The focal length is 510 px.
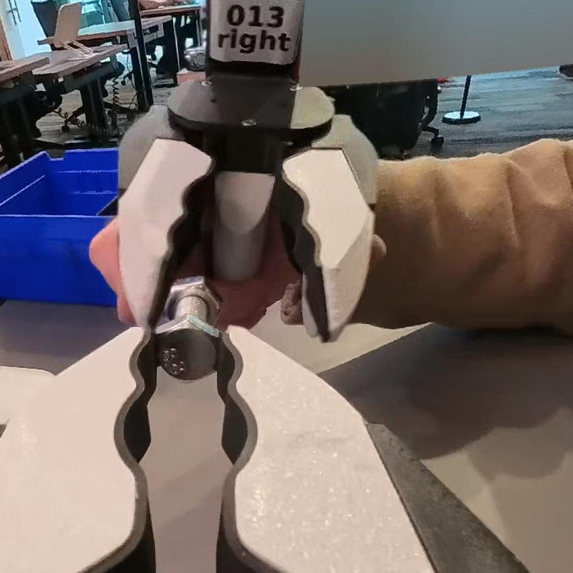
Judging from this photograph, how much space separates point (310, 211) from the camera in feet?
0.61

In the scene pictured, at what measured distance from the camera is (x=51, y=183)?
657 mm

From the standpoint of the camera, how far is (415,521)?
0.245 feet

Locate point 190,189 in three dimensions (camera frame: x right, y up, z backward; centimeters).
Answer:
(-3.7, 3.5, -19.2)

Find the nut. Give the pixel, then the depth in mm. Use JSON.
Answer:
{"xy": [192, 295], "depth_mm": 152}

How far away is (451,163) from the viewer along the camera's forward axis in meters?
0.39

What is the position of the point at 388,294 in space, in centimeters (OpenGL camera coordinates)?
(6.6, -0.9, -37.1)

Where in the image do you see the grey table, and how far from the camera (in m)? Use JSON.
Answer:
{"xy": [499, 458], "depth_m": 0.337}

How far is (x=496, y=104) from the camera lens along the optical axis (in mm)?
4379

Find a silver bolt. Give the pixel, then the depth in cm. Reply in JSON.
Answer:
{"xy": [178, 360], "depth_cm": 12.9}

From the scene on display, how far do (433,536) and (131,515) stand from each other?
0.04 meters

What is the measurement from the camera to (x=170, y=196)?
184 mm

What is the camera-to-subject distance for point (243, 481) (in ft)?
0.25

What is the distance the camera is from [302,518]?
72 mm
